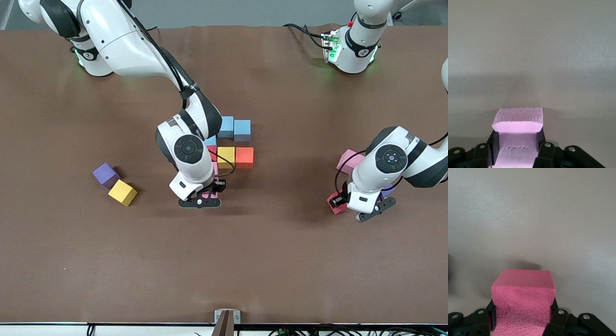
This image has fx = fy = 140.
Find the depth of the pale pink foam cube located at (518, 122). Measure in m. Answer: 0.134
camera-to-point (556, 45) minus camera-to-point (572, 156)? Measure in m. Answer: 0.088
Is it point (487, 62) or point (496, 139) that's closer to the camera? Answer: point (496, 139)
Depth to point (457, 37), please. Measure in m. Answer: 0.188
